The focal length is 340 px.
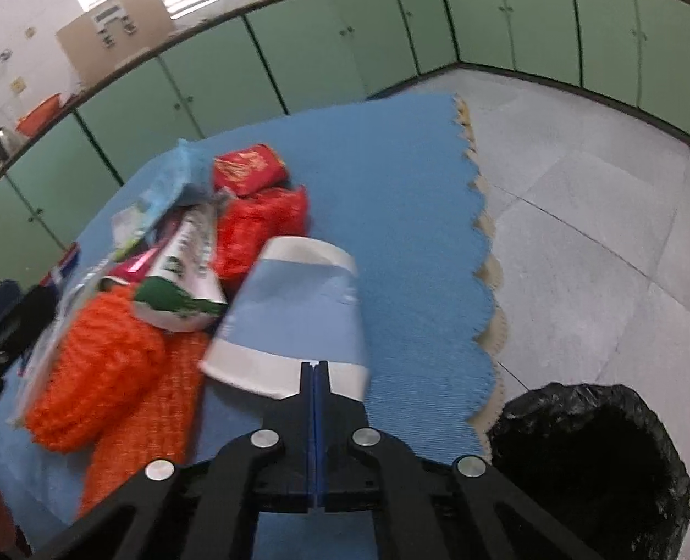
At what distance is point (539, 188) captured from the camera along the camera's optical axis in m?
0.94

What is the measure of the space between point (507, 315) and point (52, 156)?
1.75 metres

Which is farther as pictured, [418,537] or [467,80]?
[467,80]

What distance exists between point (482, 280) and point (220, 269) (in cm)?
14.0

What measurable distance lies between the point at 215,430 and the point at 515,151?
1.32 m

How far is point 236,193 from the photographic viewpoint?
10.70 inches

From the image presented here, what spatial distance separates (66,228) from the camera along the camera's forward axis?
1.17 metres

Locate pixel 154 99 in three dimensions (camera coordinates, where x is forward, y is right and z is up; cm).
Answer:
(114.1, -80.4, 79.7)

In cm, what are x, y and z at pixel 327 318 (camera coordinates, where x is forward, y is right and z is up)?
(14.9, -0.7, -1.7)

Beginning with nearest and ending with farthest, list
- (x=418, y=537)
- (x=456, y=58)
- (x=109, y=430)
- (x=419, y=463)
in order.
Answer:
(x=418, y=537), (x=419, y=463), (x=109, y=430), (x=456, y=58)

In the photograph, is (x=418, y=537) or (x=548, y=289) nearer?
(x=418, y=537)

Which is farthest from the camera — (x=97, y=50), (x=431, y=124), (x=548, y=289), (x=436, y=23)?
(x=436, y=23)

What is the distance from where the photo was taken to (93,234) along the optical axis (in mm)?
396

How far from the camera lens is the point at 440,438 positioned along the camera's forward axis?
4.72 inches

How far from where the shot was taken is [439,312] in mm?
157

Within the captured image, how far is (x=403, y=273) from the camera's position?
0.18 meters

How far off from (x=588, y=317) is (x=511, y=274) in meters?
0.23

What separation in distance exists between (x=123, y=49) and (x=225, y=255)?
66.46 inches

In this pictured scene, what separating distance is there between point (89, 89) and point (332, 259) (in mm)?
1525

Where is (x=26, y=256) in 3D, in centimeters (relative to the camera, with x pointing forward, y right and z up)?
(107.4, -151.6, 12.1)

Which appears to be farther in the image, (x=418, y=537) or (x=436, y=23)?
(x=436, y=23)

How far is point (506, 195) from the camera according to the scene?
95.8 cm

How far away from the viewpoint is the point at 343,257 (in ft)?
0.54
